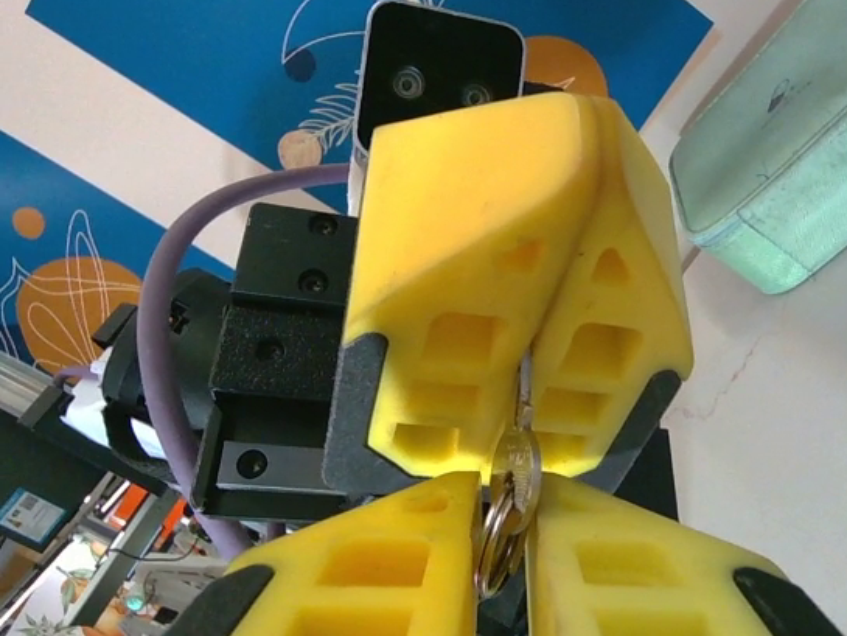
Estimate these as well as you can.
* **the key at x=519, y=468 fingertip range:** 1.7 centimeters.
